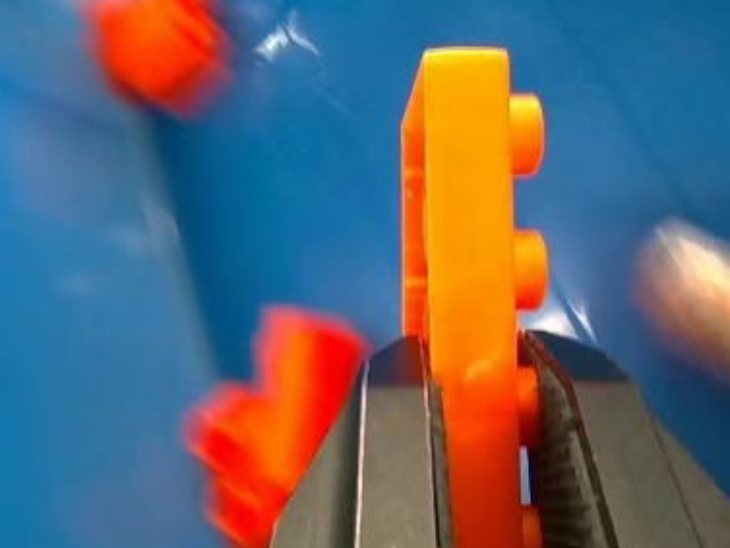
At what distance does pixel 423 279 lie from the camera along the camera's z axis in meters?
0.10

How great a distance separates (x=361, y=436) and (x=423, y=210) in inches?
1.34

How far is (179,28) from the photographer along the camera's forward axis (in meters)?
0.28

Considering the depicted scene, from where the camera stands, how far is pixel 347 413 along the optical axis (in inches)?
3.18

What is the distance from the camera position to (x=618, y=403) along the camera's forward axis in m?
0.08

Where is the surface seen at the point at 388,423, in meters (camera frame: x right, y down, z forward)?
(0.002, 0.015, 0.076)

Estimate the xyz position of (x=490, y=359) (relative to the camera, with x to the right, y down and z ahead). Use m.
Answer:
(0.014, 0.010, 0.086)

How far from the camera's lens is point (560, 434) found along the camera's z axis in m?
0.08

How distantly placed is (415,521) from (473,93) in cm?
5.5

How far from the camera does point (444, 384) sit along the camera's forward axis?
85 millimetres

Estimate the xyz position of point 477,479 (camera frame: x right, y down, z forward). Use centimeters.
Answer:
(1.2, 2.3, 8.4)

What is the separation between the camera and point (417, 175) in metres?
0.11

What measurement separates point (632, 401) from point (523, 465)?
4.4 centimetres

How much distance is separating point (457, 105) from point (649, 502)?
0.172ft

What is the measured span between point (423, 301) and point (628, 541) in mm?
45

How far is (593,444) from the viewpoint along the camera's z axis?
0.233 ft

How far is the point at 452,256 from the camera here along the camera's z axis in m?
0.09
